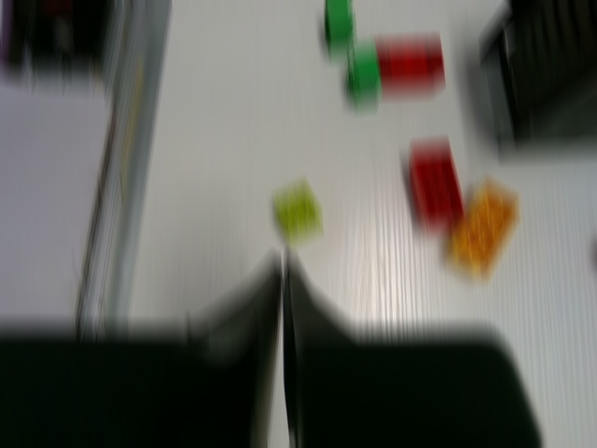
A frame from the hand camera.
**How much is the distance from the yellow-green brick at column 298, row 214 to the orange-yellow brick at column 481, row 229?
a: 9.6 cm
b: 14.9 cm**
b

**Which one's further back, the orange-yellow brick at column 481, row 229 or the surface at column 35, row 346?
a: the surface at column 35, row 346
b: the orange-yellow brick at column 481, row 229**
b

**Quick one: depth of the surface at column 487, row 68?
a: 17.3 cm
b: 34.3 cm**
b

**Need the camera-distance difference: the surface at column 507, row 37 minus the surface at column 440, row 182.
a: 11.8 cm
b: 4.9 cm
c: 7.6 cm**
b

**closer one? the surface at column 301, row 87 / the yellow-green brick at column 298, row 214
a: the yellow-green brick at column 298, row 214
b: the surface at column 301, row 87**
a

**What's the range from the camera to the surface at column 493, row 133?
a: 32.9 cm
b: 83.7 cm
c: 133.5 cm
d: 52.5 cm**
a

